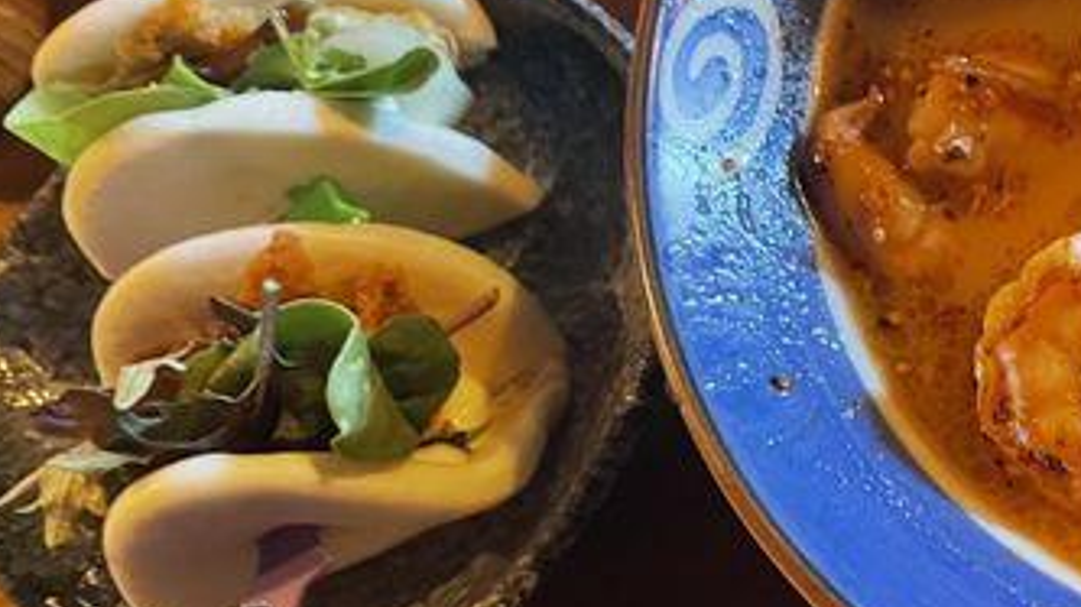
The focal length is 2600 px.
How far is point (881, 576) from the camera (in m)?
0.380
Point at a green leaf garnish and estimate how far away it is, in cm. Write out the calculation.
Position in the image: (99, 111)
Edges: (11, 131), (219, 86)
Apparent size = sqrt((219 - 11)**2 + (131 - 86)**2) = 213 px
Real size ~ 3.8 cm
Distance from the camera = focal length * real size / apparent size = 2600 * 3.8 / 213 = 46.4 cm
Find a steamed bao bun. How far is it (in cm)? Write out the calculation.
Position in the image: (287, 128)
Edges: (73, 167), (462, 89)
Apparent size = sqrt((462 - 73)**2 + (167 - 89)**2) = 397 px
Real size ~ 7.1 cm
Distance from the camera = focal length * real size / apparent size = 2600 * 7.1 / 397 = 46.5 cm
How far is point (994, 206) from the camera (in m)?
0.434
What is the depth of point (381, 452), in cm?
42.0
